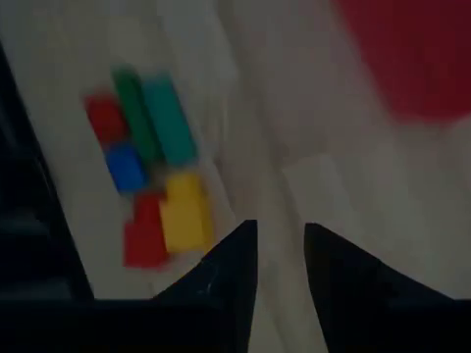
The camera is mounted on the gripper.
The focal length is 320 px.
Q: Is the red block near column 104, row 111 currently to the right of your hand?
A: nope
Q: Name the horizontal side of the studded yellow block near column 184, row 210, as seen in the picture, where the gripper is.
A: right
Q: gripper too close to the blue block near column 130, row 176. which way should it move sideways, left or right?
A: right
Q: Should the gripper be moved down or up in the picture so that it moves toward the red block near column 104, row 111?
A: up
